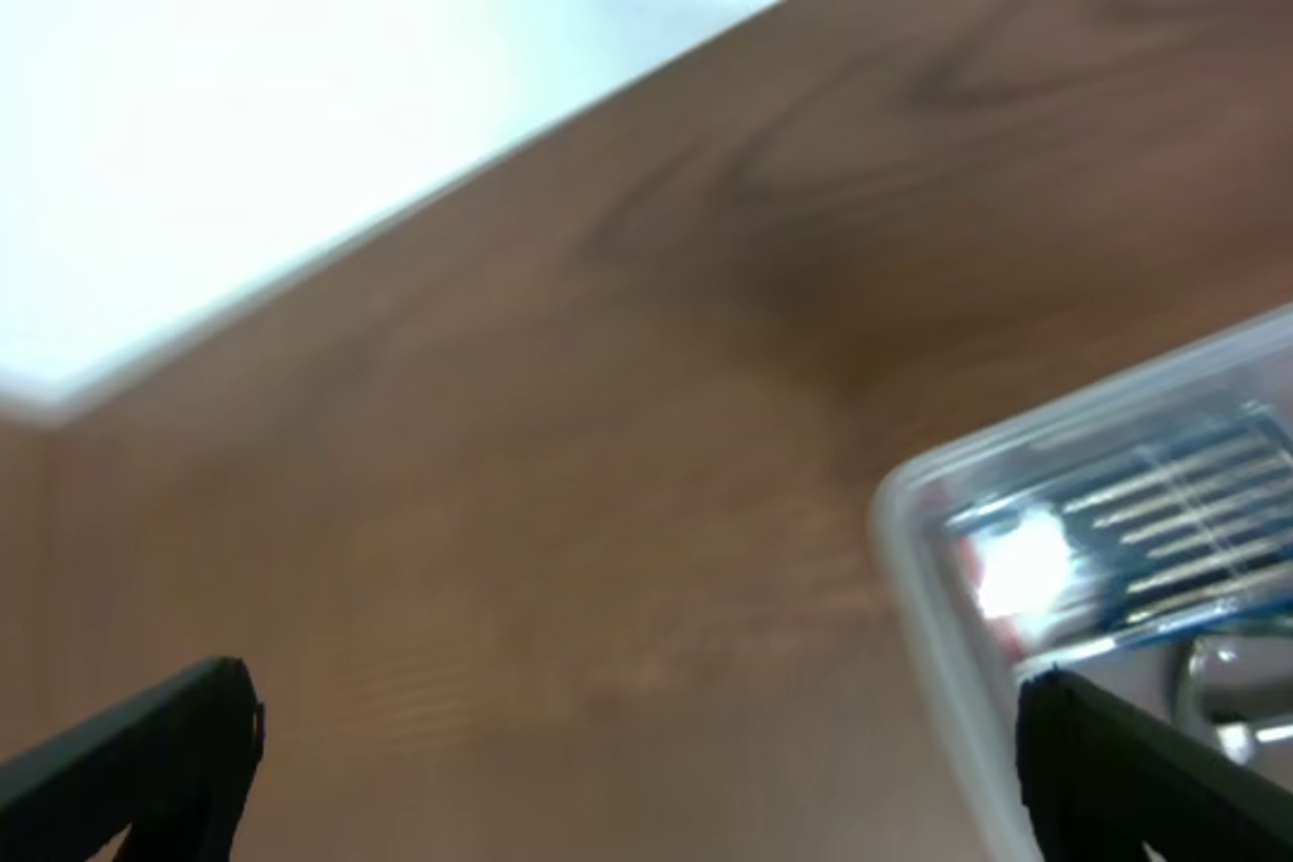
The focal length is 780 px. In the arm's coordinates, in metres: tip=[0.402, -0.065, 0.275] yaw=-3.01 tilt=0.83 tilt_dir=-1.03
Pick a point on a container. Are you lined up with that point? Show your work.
Container: pixel (1282, 374)
Going straight down, the gripper lands at: (891, 672)
Offset right in the image ≈ 0.163 m
Offset up in the image ≈ 0.116 m
Image right, in the arm's axes = (cos(yaw), sin(yaw)) = (cos(-3.01), sin(-3.01)) = (-0.991, -0.131)
Image up, in the arm's axes = (-sin(yaw), cos(yaw)) = (0.131, -0.991)
Move = offset right × image right + offset up × image up = 0.163 × (-0.991, -0.131) + 0.116 × (0.131, -0.991) = (-0.146, -0.136) m
Target = tip + move = (0.402, -0.065) + (-0.146, -0.136) = (0.256, -0.201) m
Distance to move = √((-0.146)² + (-0.136)²) = 0.200 m
Lined up (within 0.02 m)? 0.200 ≥ 0.02, so no
